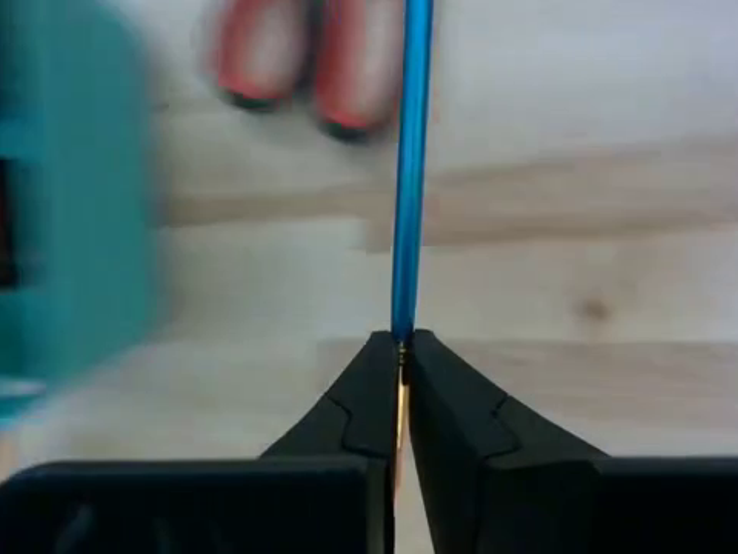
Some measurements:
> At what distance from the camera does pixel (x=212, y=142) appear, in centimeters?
Roughly 18.4 centimeters
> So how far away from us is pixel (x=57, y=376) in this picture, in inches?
Roughly 5.9 inches
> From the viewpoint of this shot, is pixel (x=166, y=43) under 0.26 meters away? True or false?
True
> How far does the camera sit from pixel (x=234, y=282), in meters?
Roughly 0.190 meters
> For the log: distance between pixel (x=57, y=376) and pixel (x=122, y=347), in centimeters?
Roughly 2.9 centimeters
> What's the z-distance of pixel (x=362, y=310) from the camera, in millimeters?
Roughly 177 millimeters
